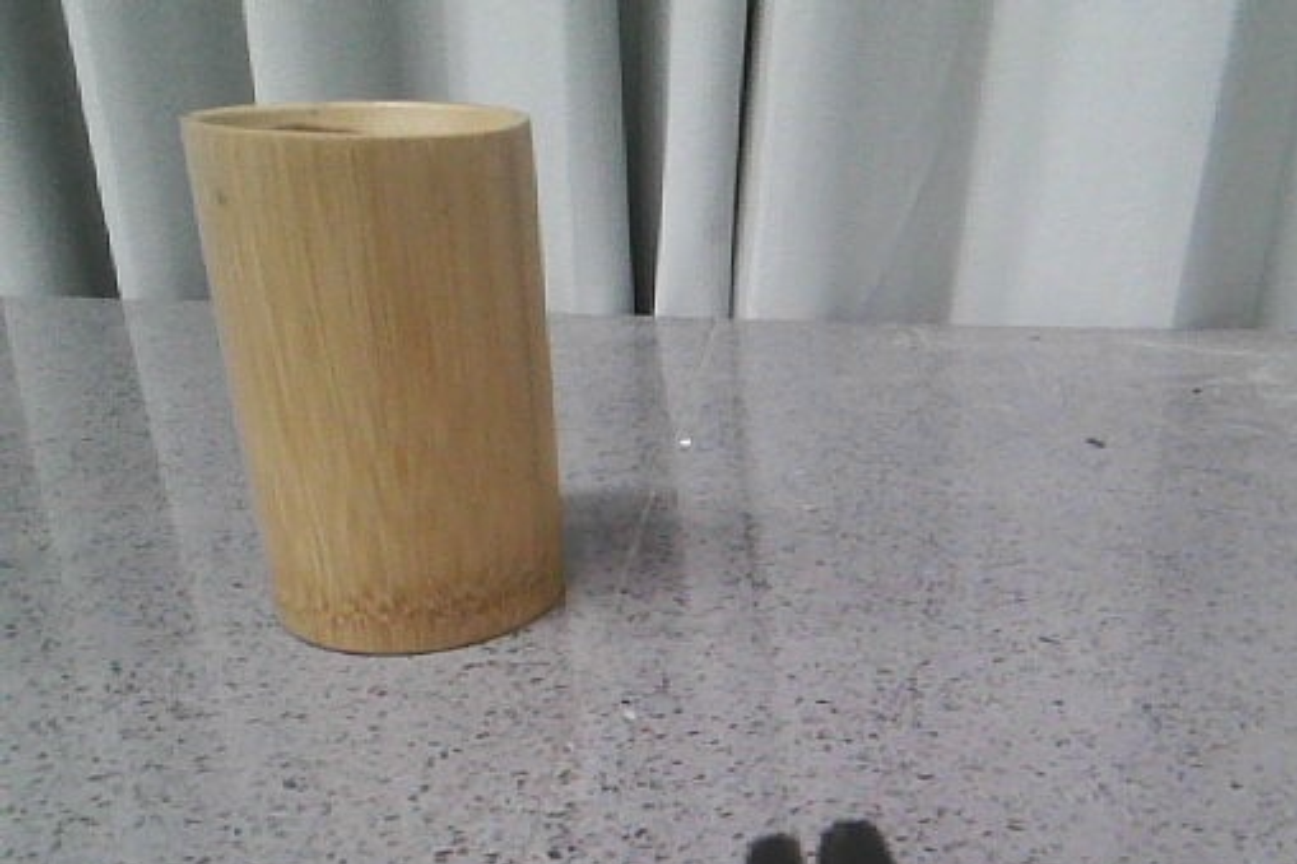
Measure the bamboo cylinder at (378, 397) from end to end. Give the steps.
Real size ≈ 14.7 cm
Opposite edges: (354, 102), (399, 651)
Size in pixels = √((399 - 354)² + (651 - 102)²) = 551 px
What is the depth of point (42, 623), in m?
0.339
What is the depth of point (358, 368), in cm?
29.3
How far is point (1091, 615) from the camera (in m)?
0.358
